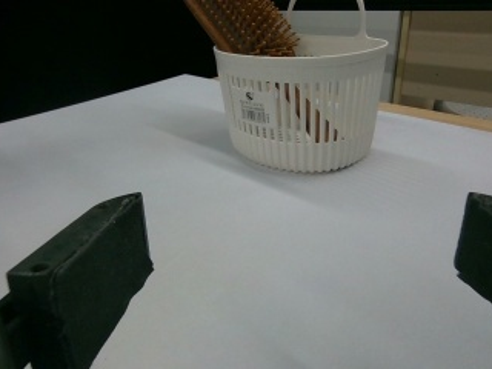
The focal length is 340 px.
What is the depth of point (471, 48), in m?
1.209
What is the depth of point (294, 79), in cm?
25.2
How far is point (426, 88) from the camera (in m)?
1.377
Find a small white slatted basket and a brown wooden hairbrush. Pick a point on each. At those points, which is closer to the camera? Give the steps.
Small white slatted basket: at (303, 108), depth: about 26.7 cm
Brown wooden hairbrush: at (249, 25), depth: about 31.3 cm
Comparison: 26.7 < 31.3
Answer: small white slatted basket
